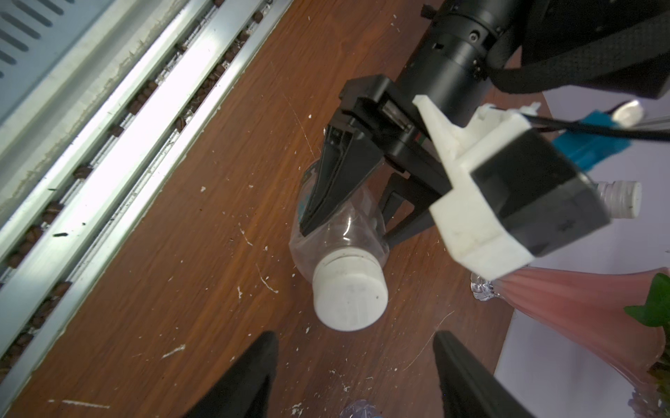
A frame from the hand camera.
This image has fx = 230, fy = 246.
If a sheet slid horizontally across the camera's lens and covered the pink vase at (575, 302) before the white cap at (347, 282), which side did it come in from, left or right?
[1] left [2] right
[2] right

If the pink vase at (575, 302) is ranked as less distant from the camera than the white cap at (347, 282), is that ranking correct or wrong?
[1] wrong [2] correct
[1] wrong

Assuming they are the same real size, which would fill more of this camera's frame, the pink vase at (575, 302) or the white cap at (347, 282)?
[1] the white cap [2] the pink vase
[1] the white cap

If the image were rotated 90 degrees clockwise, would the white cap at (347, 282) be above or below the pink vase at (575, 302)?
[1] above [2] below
[1] above

